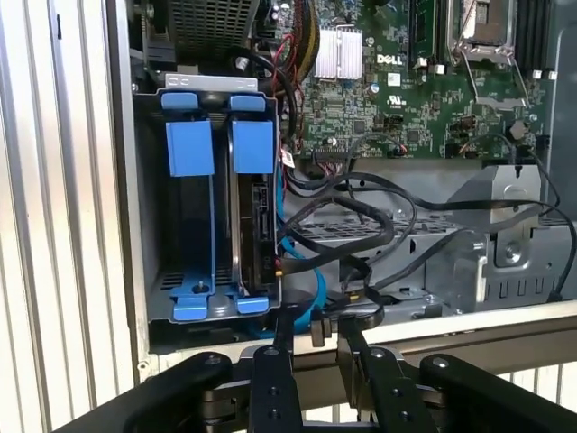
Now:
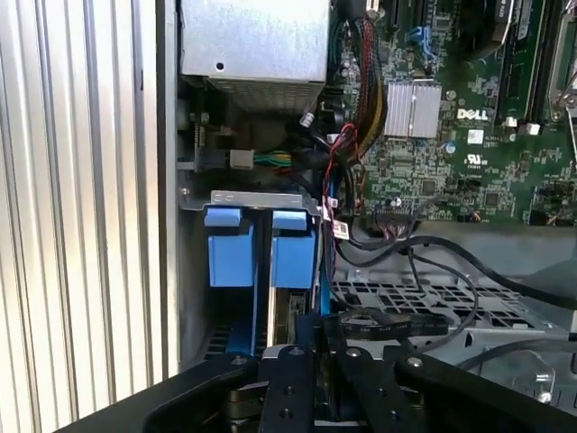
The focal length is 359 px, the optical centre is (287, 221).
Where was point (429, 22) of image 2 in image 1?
out of view
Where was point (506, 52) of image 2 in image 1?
[410, 4]
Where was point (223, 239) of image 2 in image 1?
[180, 125]
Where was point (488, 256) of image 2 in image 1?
[415, 191]
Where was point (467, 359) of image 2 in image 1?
[413, 261]
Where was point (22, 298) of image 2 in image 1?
out of view
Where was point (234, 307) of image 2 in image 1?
[183, 258]
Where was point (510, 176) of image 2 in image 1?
[426, 114]
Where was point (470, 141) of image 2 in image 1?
[390, 83]
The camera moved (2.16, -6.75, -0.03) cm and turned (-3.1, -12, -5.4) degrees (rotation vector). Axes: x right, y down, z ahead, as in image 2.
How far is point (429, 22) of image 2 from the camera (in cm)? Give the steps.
Same point in image 1: out of view, so can't triangulate
Depth by eye ≈ 28.3 cm
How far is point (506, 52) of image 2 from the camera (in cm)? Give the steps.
Same point in image 1: (410, 4)
Lens distortion: small
Without the rotation = (410, 4) rotated by (3.1, 12, 5.4) degrees = (534, -32)
Disparity in y = -32 - 52 = -84 px
Pixels from centre = -32 - 221 = -253 px
Depth = (focal length · move down - pixels from centre · move ahead) / disparity = (359 · (-6.75) - (-253) · (-0.03)) / (-84) = (-2423.25 - 7.59) / (-84) = -2430.84 / (-84) = 28.9 cm
